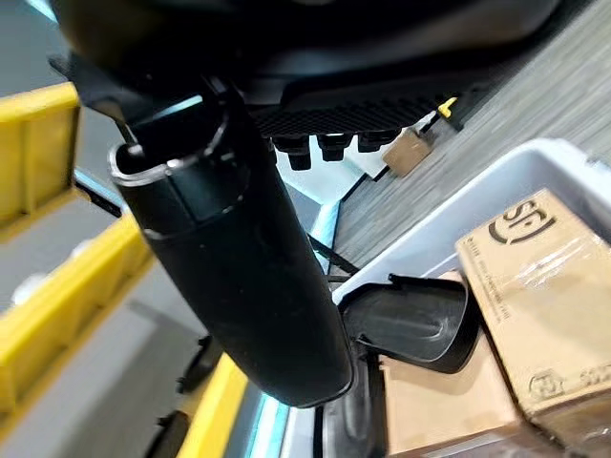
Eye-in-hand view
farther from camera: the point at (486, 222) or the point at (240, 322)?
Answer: Of the pair the point at (486, 222) and the point at (240, 322), the one farther out is the point at (486, 222).
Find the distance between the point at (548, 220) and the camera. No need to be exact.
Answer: Measured from the camera, the point at (548, 220) is 329 millimetres away.
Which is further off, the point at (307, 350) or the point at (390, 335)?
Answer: Between the point at (307, 350) and the point at (390, 335), the more distant from the lens is the point at (390, 335).
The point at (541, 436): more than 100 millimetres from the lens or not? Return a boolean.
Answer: true
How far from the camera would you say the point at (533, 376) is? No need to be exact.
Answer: From the look of it, the point at (533, 376) is 258 millimetres from the camera.
